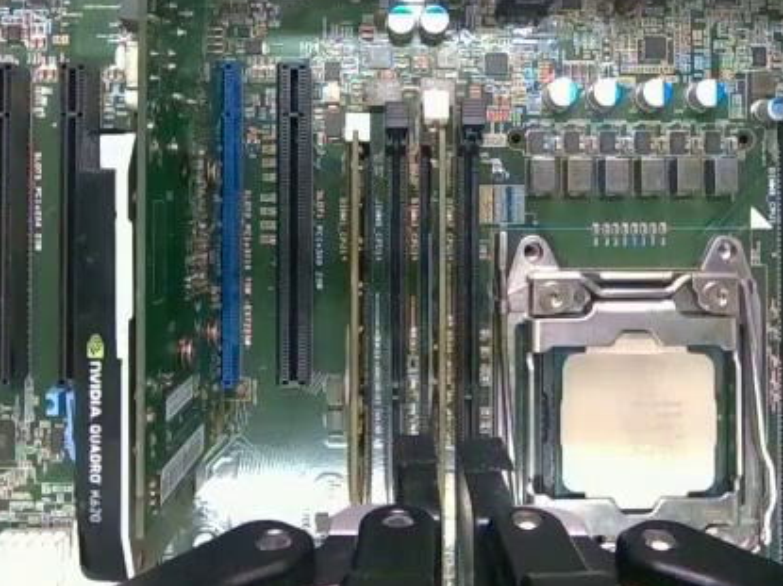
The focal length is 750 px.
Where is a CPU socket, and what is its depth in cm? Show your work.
Position in the image: (636, 366)
Edges: (500, 390), (765, 393)
Span in pixels = sqrt((765 - 500)^2 + (393 - 390)^2) = 265 px
Real span ≈ 7.5 cm
Distance = focal length * real span / span in pixels = 750 * 7.5 / 265 = 21.2 cm
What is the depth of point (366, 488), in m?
0.21
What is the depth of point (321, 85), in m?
0.22
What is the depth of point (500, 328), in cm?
21.3
